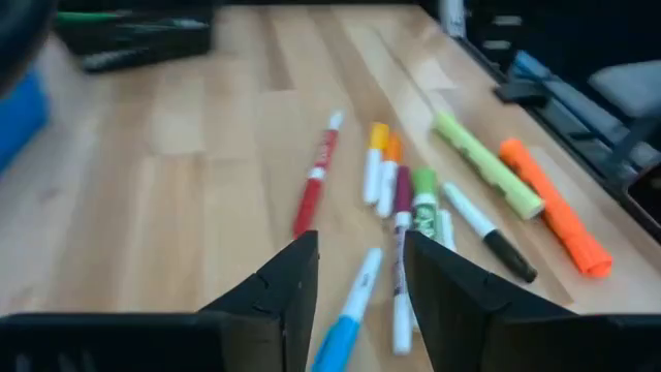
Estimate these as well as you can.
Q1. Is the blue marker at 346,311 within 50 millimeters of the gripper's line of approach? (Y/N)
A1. N

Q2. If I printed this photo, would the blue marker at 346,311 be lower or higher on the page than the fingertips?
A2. lower

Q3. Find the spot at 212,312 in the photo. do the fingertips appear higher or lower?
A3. higher

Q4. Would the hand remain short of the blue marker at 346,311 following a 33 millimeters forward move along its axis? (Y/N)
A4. Y

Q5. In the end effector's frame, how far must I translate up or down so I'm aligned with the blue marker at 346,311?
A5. down 68 millimeters

